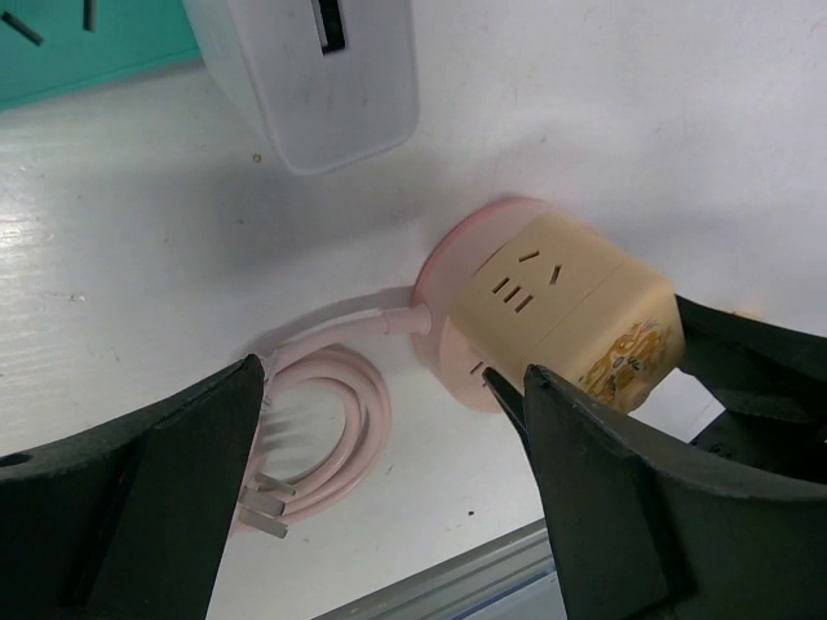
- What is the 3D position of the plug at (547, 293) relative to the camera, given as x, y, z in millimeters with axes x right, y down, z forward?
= [44, -6, 164]
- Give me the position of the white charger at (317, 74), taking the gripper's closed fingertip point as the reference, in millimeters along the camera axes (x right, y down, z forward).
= [-10, -59, -62]
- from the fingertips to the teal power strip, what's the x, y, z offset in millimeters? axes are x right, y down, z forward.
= [-71, -77, -39]
